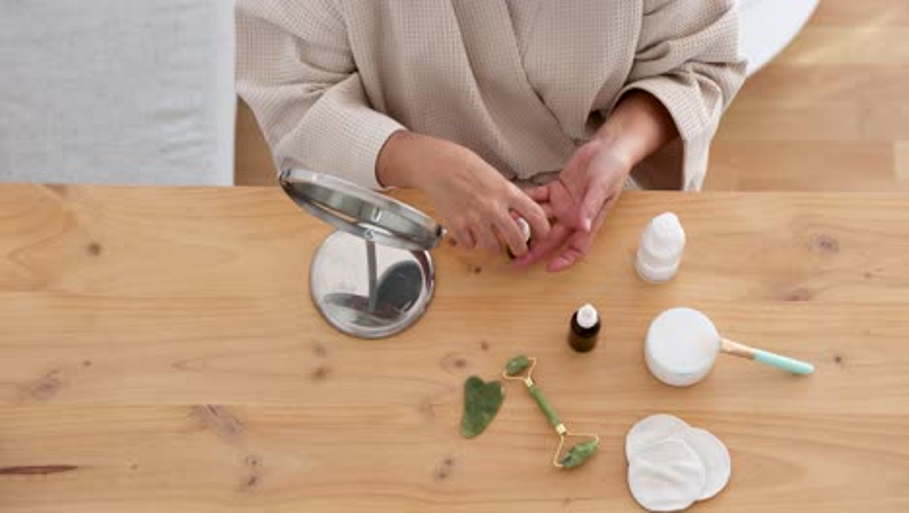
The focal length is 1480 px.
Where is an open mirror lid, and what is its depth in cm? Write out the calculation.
Pixel: (362, 210)
Edges: (280, 179), (439, 239)
Size in pixels = sqrt((439 - 280)^2 + (239 - 179)^2) = 170 px
Real size ≈ 15.5 cm
Distance = focal length * real size / size in pixels = 1480 * 15.5 / 170 = 134.9 cm
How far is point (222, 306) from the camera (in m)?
1.480
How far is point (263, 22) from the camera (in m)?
1.531
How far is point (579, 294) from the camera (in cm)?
148.3
